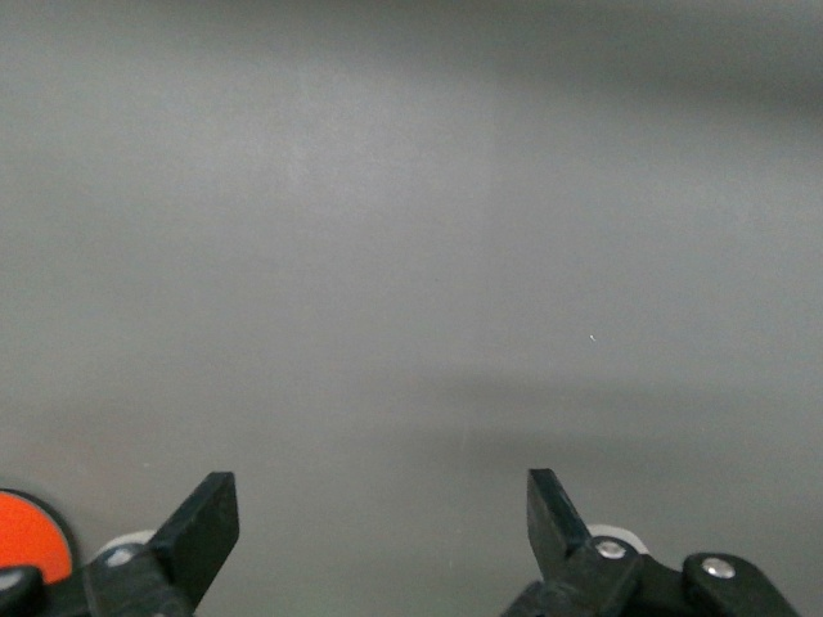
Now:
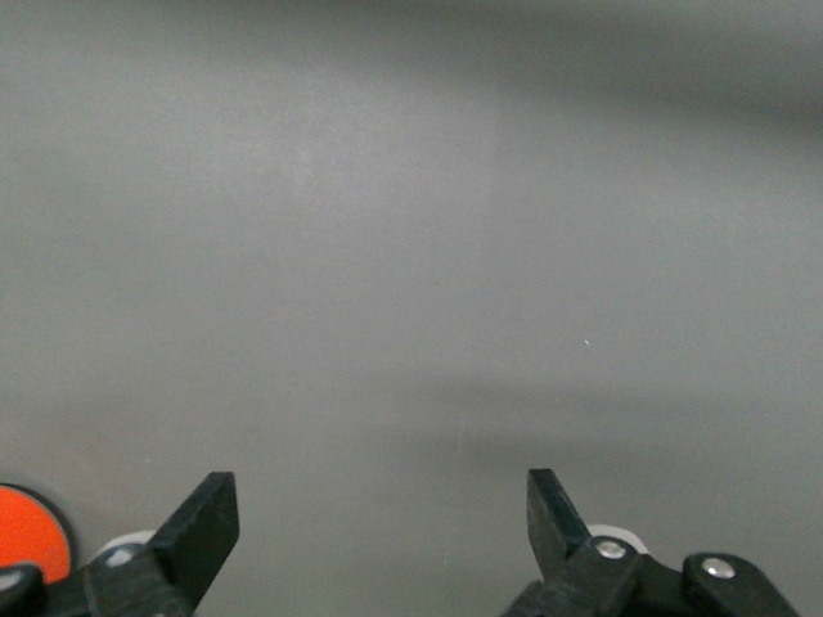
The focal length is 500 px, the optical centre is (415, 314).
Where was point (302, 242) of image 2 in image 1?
[298, 239]
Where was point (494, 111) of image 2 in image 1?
[492, 101]
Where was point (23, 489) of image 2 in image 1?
[23, 493]
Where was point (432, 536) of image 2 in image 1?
[436, 537]
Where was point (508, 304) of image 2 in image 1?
[509, 299]
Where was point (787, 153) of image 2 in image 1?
[797, 139]
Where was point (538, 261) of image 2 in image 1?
[539, 255]
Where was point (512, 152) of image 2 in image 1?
[511, 143]
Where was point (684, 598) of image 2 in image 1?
on the gripper
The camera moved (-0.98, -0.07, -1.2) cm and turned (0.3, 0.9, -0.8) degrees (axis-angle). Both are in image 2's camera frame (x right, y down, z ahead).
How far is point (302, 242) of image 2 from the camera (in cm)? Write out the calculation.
Same point in image 1: (298, 239)
Lens distortion: small
Without the rotation = (298, 239) rotated by (-0.3, -0.9, 0.8) degrees = (291, 240)
Parallax in x = 291 − 302 = -11 px
Pixels from centre = 291 − 415 = -124 px
Depth = (focal length × move right − pixels from centre × move ahead) / parallax = (500 × (-0.98) − (-124) × (-1.2)) / (-11) = (-490 − 148.8) / (-11) = -638.8 / (-11) = 58.1 cm
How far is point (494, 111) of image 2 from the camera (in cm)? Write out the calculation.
Same point in image 1: (492, 101)
Lens distortion: small
Without the rotation = (492, 101) rotated by (-0.3, -0.9, 0.8) degrees = (487, 106)
Parallax in x = 487 − 494 = -7 px, too small to triangulate
Estimated depth ≈ 55.3 cm
